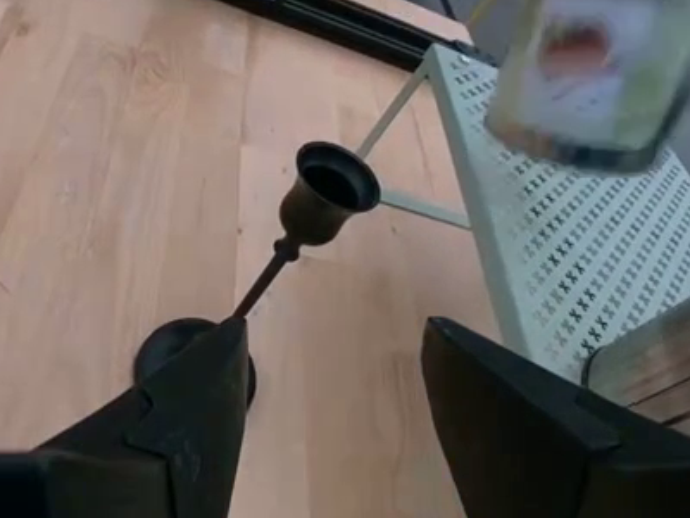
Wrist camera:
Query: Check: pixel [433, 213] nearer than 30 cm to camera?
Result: Nope.
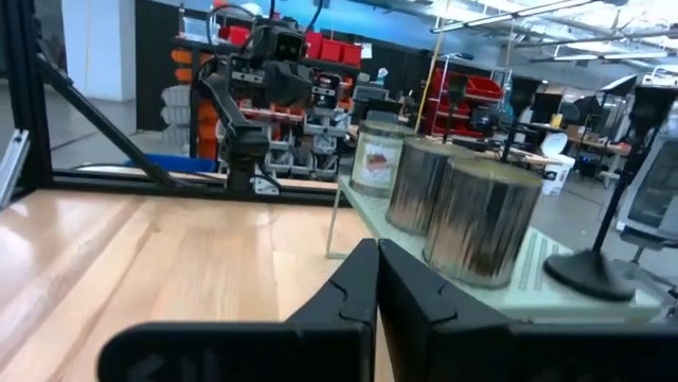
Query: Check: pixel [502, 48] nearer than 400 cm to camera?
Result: Nope.
